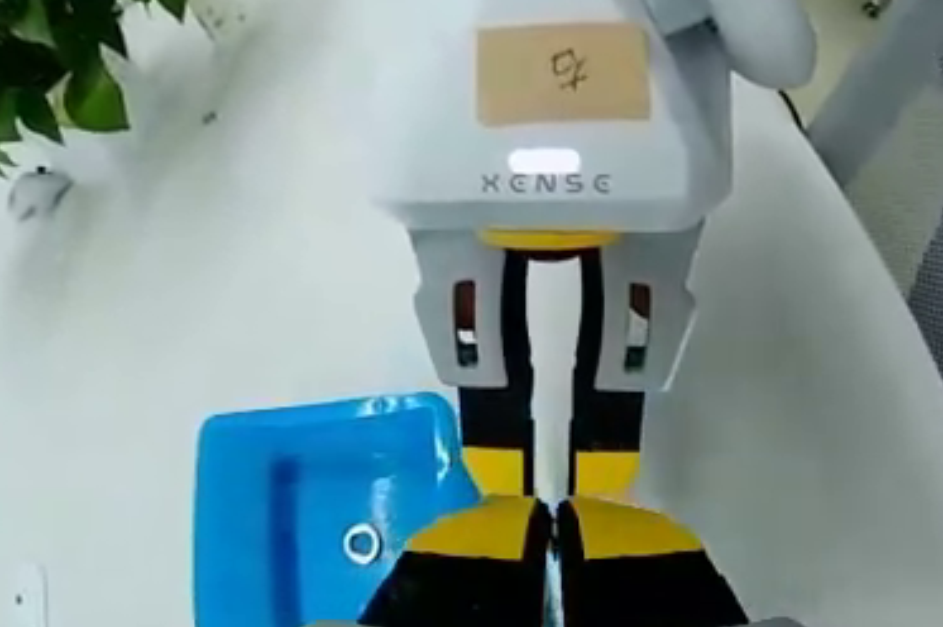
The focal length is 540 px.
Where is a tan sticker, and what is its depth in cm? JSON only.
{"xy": [542, 72], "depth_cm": 7.5}
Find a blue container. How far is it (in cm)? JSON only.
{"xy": [317, 494], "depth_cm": 22.4}
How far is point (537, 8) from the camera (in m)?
0.075
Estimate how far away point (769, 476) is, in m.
0.211
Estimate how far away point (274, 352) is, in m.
0.277
